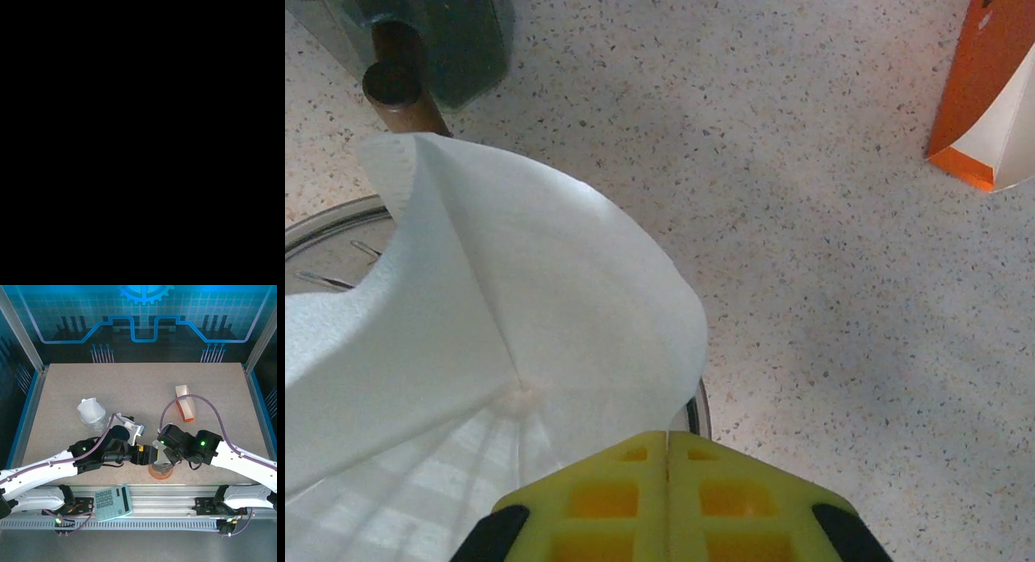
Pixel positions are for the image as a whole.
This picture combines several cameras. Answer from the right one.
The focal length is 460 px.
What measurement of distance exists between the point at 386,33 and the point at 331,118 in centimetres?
9.8

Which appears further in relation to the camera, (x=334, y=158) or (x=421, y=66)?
(x=334, y=158)

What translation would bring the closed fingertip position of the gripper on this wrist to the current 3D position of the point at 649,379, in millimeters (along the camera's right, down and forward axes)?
(-4, -14, 6)

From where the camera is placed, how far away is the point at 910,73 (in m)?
0.290

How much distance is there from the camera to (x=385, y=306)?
0.281ft

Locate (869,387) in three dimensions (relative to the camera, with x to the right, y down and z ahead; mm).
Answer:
(127, 62, 279)

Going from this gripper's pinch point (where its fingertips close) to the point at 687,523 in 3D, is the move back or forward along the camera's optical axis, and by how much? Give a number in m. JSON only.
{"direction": "back", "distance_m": 0.034}

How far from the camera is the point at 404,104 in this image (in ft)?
0.512

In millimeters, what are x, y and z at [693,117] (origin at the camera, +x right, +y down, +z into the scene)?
(19, -98, 268)

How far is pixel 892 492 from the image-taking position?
27.9cm

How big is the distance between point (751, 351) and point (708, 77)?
0.163m

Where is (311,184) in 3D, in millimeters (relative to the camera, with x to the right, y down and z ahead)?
(-182, -53, 235)

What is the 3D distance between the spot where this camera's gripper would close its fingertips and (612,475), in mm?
23

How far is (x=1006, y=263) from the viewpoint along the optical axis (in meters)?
0.297

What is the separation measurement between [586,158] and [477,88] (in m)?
0.069

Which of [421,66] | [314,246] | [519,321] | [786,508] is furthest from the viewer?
[421,66]

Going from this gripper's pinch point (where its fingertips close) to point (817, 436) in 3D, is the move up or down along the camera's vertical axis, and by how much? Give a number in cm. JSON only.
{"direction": "down", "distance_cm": 5.6}

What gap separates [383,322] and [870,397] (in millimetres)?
271

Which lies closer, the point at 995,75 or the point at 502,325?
the point at 502,325

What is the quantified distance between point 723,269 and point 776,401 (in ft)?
0.276

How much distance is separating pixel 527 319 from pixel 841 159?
9.40 inches

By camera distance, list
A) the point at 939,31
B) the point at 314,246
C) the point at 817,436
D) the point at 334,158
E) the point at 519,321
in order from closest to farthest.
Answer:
the point at 314,246 < the point at 519,321 < the point at 334,158 < the point at 817,436 < the point at 939,31

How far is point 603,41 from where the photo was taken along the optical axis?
0.856ft

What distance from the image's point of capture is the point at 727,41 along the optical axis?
0.272m

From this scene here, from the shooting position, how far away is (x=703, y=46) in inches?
10.63

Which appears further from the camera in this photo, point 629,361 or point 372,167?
point 629,361

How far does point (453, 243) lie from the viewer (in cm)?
8.8
